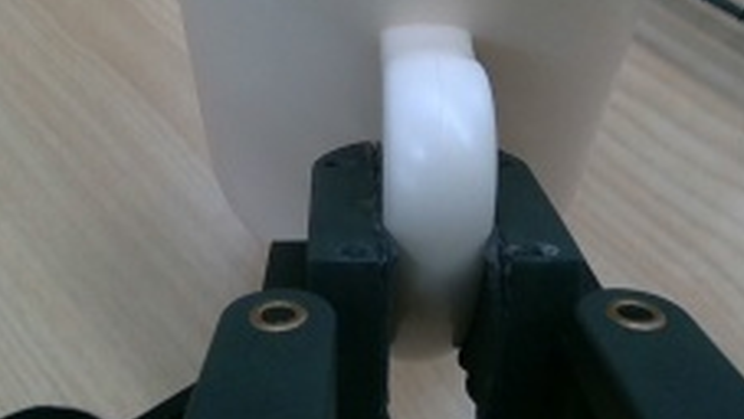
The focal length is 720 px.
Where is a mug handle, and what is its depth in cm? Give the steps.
Pixel: (437, 90)
Edges: (384, 192), (492, 189)
Span in pixels = sqrt((492 - 384)^2 + (192 - 189)^2) = 108 px
Physical span ≈ 1.2 cm
Depth = focal length * physical span / span in pixels = 720 * 1.2 / 108 = 8.0 cm
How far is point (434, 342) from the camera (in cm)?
8.9
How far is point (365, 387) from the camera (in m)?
0.077
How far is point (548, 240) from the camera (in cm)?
7.7
